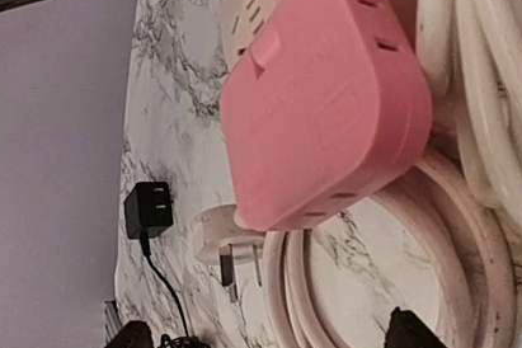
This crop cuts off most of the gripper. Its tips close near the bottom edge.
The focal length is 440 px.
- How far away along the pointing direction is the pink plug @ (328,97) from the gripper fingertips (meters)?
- 0.022 meters
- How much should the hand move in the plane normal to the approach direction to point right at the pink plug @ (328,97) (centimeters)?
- 1.3 centimeters right, 5.2 centimeters up
